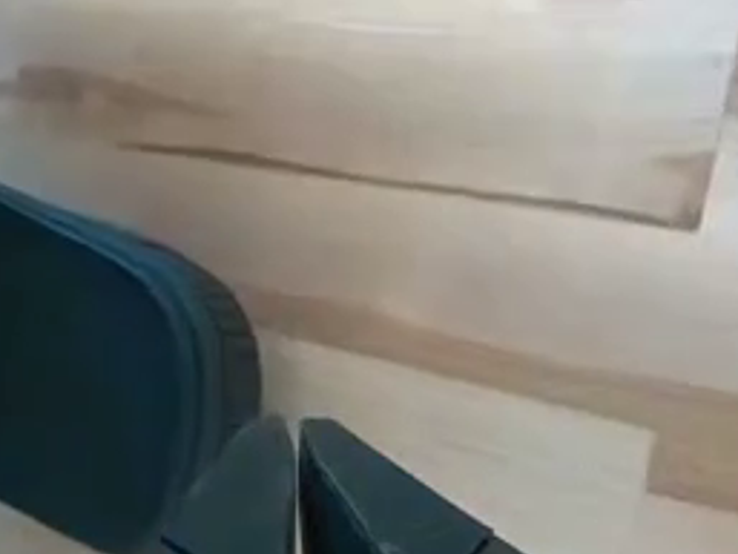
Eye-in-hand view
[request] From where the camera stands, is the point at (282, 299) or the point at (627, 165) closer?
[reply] the point at (627, 165)
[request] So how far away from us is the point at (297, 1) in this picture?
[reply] roughly 262 millimetres
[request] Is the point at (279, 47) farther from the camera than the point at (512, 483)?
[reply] yes
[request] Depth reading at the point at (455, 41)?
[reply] roughly 241 millimetres
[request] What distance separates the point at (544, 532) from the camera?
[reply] roughly 222 millimetres
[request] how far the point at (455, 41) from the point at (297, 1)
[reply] roughly 49 millimetres
